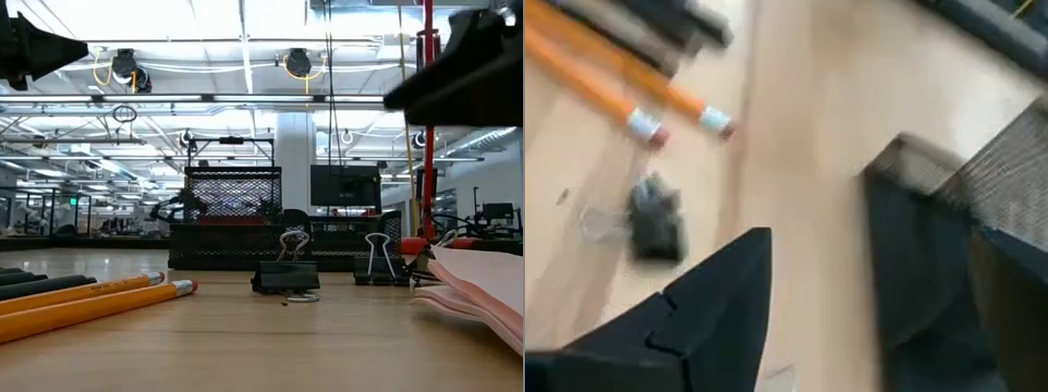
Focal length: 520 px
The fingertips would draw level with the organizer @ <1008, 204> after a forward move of 18.8 centimeters.
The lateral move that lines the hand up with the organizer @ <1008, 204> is 10.4 centimeters right.
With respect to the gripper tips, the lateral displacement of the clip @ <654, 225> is 7.8 centimeters left.
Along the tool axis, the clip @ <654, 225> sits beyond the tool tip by 8.9 centimeters.
